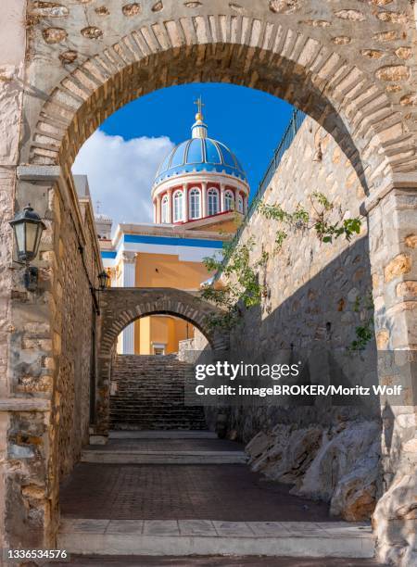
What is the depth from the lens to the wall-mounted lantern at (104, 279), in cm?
1408.6
